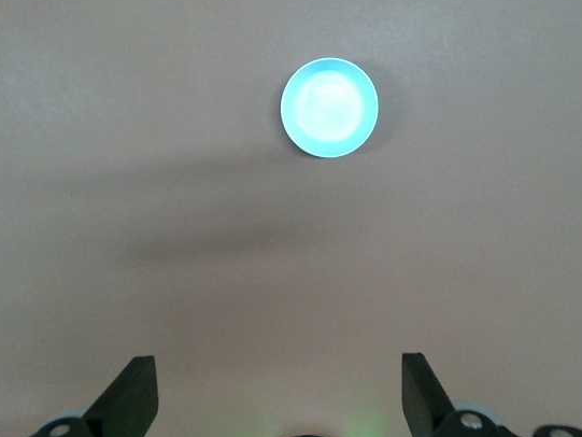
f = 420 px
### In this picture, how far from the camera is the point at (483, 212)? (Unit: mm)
Around 573 millimeters

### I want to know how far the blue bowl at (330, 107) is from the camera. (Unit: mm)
Around 542 millimeters

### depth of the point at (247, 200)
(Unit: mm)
Around 593 millimeters

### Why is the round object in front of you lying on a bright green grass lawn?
It isn't on grass; it's on a plain, smooth greyish surface.

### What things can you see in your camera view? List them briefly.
A light blue bowl, black gripper fingers, a greyish surface

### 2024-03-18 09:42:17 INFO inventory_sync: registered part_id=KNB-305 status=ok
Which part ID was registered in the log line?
KNB-305

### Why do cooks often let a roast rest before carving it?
Resting helps the meat hold on to more of its juices when it is cut.

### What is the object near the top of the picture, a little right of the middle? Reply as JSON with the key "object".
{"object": "bowl"}

